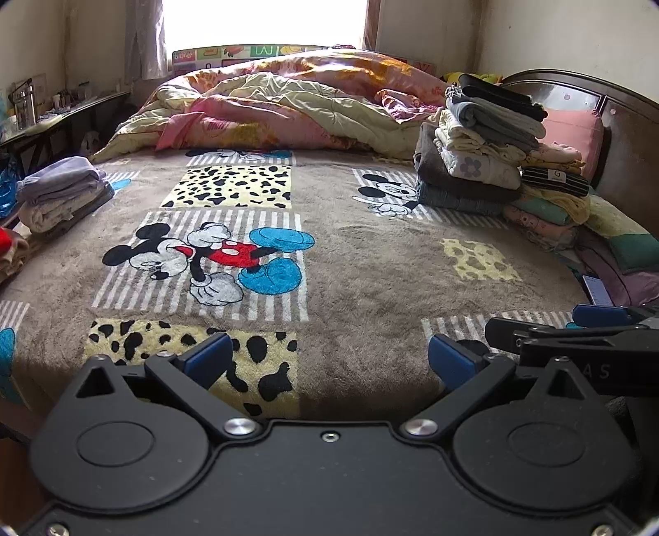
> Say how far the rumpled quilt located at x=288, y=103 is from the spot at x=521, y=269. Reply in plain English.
I'd say 0.863 metres.
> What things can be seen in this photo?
A bed with a patterned blanket, a rumpled quilt, piles of folded clothes, pillows, a dark headboard, a side table with items on it, a window with curtains, and black gripper parts with blue tips.
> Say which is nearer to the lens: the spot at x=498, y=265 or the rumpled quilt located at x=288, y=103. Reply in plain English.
Going with the spot at x=498, y=265.
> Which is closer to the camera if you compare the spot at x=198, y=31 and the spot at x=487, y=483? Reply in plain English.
The spot at x=487, y=483 is nearer.
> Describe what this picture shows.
A robot gripper faces a bed covered with a grey-brown cartoon-mouse blanket, with stacks of folded clothes at its sides and a rumpled colourful quilt near the window.
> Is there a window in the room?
Yes, behind the bed.
